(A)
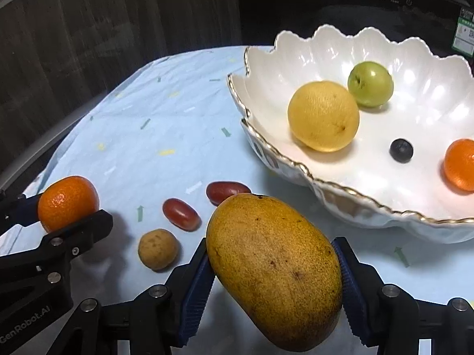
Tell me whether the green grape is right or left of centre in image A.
right
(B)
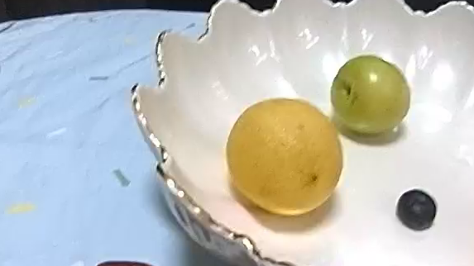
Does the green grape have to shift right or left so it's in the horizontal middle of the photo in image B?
left
